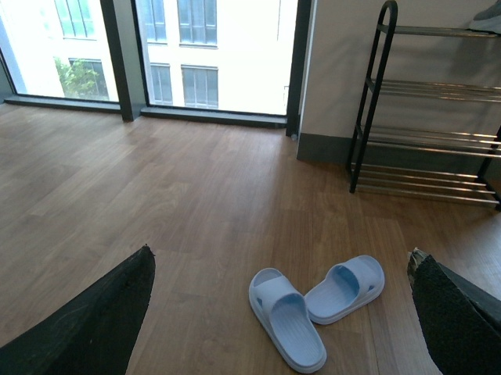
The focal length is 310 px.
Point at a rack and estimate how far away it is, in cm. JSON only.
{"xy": [458, 144], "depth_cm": 116.3}
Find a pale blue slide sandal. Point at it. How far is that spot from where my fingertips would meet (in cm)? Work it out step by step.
Where the fingertips would meet: pixel (277, 257), depth: about 10.2 cm
Pale blue slide sandal: pixel (279, 306), depth: about 65.9 cm
Forward = object depth - fingertip depth = 65.9 - 10.2 = 55.7 cm
Right of the fingertips: about 5.2 cm
Down from the fingertips: about 22.2 cm
Straight-line distance = sqrt(forward^2 + right^2 + down^2) = sqrt(55.7^2 + 5.2^2 + 22.2^2) = 60.2 cm
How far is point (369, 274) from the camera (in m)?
0.714
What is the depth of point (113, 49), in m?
1.529
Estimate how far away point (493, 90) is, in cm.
101.6
